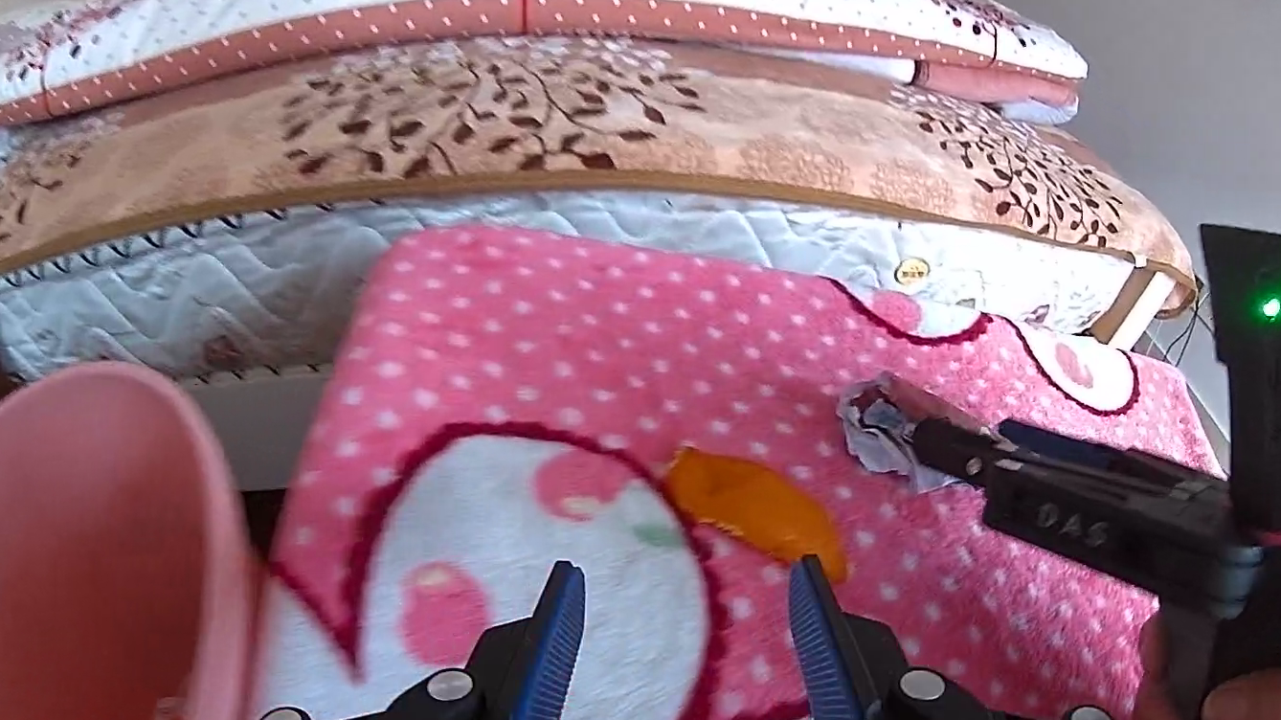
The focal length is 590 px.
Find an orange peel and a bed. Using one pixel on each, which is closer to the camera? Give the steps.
Orange peel: at (761, 510), depth ≈ 20.3 cm
Bed: at (589, 127), depth ≈ 39.7 cm
Compare the depths: 20.3 < 39.7
Answer: orange peel
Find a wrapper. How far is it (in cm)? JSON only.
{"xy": [876, 429], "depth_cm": 23.0}
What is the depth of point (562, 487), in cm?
19.6
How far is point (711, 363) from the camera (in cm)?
25.0
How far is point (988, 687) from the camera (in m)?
0.174
